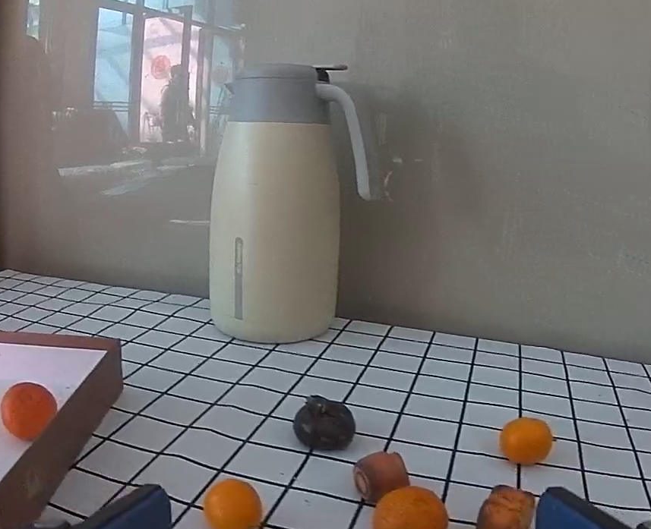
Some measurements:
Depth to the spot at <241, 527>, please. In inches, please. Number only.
10.7
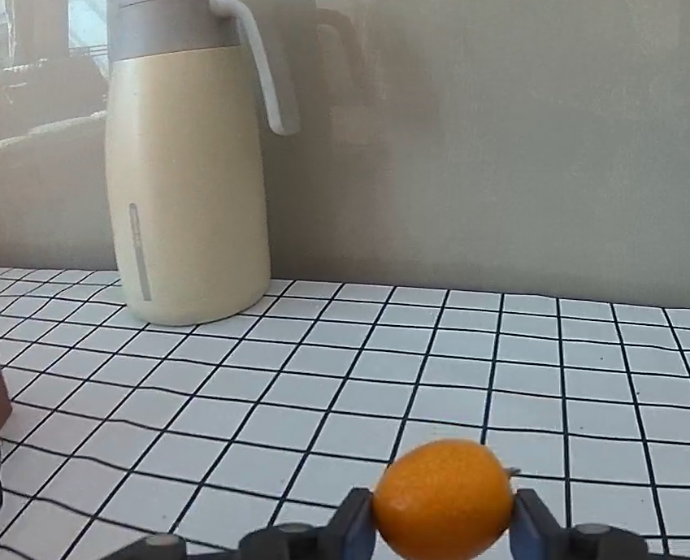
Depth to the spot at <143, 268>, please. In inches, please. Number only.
18.2
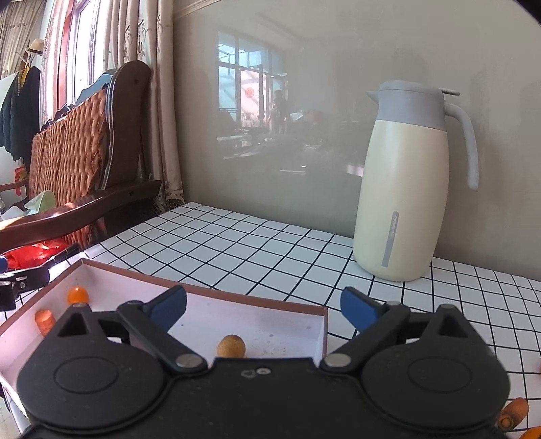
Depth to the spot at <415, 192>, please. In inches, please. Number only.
10.6
